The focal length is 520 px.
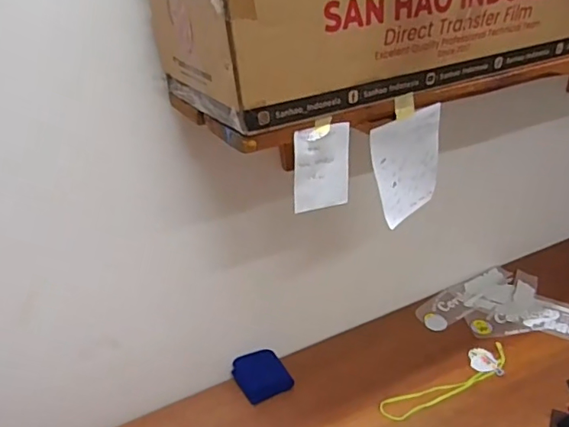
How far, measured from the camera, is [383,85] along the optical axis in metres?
0.677

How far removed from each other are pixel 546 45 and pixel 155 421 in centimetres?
99.4

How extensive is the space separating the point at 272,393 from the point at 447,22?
791mm

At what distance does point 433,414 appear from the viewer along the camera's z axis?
3.295 feet

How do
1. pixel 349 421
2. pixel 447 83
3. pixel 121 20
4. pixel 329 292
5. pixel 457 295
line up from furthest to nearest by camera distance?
pixel 457 295 → pixel 329 292 → pixel 349 421 → pixel 121 20 → pixel 447 83

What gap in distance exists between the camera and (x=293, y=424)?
102.5cm

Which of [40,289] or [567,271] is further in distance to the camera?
[567,271]

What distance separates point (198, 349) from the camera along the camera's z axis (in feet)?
3.697

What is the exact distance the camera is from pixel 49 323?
3.132 feet

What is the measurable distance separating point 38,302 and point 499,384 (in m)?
0.946

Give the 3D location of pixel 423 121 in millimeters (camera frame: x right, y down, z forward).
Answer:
(191, -120, 726)

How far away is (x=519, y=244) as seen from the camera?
1.651 meters

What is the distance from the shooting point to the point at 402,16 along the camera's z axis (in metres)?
0.652

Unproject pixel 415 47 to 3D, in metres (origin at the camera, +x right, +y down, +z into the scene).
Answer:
(0.164, -0.198, 0.675)

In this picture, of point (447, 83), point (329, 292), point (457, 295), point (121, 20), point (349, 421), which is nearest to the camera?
point (447, 83)

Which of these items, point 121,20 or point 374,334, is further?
point 374,334

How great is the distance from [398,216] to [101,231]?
1.836 ft

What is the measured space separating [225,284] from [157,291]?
150 mm

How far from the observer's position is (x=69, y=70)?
2.915ft

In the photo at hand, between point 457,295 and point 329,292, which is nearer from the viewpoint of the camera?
point 329,292

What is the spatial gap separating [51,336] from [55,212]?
0.234 metres

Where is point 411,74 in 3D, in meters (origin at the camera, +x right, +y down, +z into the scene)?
(0.162, -0.170, 0.688)

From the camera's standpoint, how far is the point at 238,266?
1.145 meters
